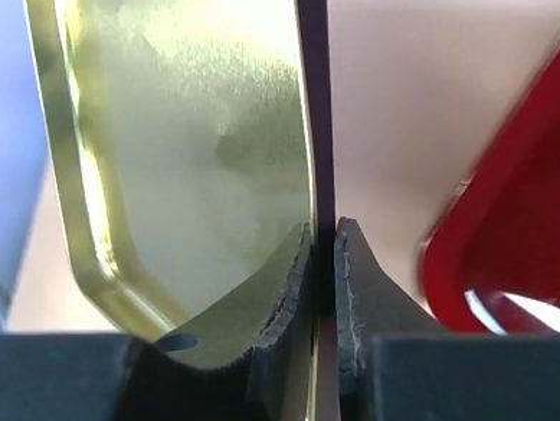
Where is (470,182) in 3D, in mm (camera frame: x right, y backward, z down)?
(80, -234, -12)

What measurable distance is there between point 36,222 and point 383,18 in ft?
1.51

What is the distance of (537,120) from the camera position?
0.21 meters

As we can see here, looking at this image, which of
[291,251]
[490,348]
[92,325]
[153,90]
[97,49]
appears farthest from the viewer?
[92,325]

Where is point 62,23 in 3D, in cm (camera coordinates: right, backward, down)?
(-9.2, -24.8, -8.0)

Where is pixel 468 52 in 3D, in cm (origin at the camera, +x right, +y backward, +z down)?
(8.3, -23.9, -7.0)

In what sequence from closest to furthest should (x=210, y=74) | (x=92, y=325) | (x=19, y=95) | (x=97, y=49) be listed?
1. (x=210, y=74)
2. (x=97, y=49)
3. (x=92, y=325)
4. (x=19, y=95)

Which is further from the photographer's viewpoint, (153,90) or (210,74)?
(153,90)

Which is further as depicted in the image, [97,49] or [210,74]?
[97,49]

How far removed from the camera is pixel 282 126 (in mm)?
156

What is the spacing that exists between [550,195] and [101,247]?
198mm

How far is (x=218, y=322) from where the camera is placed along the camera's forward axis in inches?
3.37

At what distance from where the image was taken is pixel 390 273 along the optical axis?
0.28m

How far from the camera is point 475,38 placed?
23.7 cm

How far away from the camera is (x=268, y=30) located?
0.15 meters

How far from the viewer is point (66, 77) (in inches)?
9.98

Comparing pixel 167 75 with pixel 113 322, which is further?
pixel 113 322

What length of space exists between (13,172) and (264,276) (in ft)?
1.95

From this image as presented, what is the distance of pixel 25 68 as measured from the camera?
56.6 centimetres

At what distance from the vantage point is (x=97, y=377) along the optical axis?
0.115 feet

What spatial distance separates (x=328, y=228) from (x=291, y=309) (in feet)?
0.14

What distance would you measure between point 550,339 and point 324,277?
89mm

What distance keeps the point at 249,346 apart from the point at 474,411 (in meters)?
0.05
